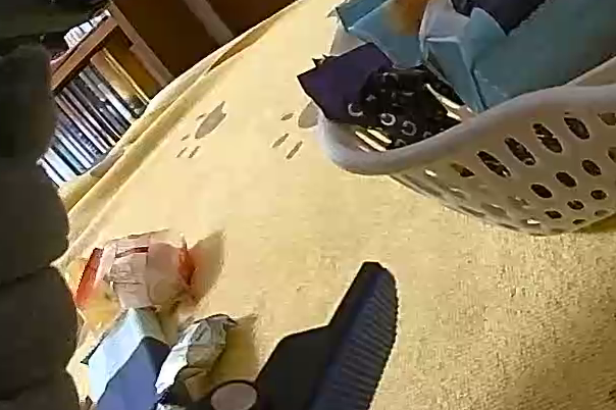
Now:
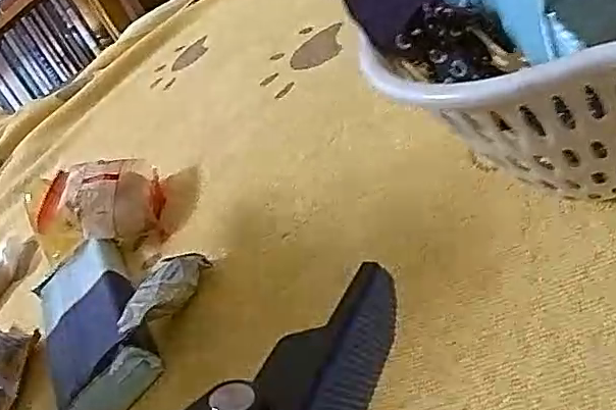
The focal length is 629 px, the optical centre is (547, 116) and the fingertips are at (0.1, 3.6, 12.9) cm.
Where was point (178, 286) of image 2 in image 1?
[206, 346]
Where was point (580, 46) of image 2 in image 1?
[504, 99]
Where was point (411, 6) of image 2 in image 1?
[363, 74]
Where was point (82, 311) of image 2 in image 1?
[125, 377]
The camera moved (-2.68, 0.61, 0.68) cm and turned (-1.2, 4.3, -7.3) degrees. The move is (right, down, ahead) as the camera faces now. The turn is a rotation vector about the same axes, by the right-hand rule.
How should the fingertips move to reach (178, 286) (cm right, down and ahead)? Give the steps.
In image 1: (206, 346)
Lens distortion: too large to triangulate
Depth by eye ≈ 20.4 cm
Right of the camera ≈ -14.2 cm
Down from the camera ≈ 6.5 cm
Offset = (right, down, depth) − fingertips = (-14.2, 6.5, 20.4) − (0.1, 3.6, 12.9) = (-14.3, 2.9, 7.5) cm
Between the fingers? no
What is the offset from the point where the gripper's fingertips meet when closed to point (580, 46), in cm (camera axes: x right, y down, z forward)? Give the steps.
In image 1: (504, 99)
Lens distortion: small
Corrected for the turn = (504, 99) rotated by (1.2, -4.3, 7.3) degrees = (460, 77)
Shift in x = 460 − 580 = -120 px
Pixels from centre = 460 − 547 = -87 px
Depth = (focal length × move right − pixels from centre × move ahead) / shift = (629 × (-2.68) − (-87) × 0.68) / (-120) = (-1685.72 − (-59.16)) / (-120) = -1626.56 / (-120) = 13.6 cm
Right of the camera = (x − centre x) × depth / focal length = (580 − 547) × 13.6 / 629 = 0.7 cm
Down from the camera = (y − centre y) × depth / focal length = (46 − 116) × 13.6 / 629 = -1.5 cm
Offset = (right, down, depth) − fingertips = (0.7, -1.5, 13.6) − (0.1, 3.6, 12.9) = (0.6, -5.1, 0.7) cm
Between the fingers? no
